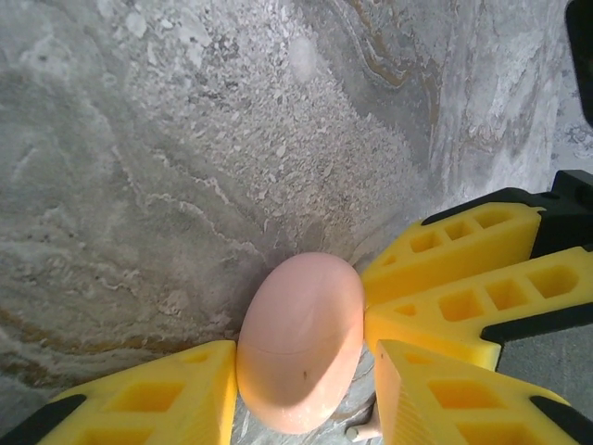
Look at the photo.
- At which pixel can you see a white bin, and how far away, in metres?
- There isn't a white bin in this view.
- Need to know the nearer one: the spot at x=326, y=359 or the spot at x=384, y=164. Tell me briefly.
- The spot at x=326, y=359 is closest.
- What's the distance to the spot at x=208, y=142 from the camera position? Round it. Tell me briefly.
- It's roughly 0.08 m from the lens.
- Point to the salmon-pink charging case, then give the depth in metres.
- x=298, y=334, 0.09 m
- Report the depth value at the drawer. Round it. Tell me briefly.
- I can't see the drawer here.
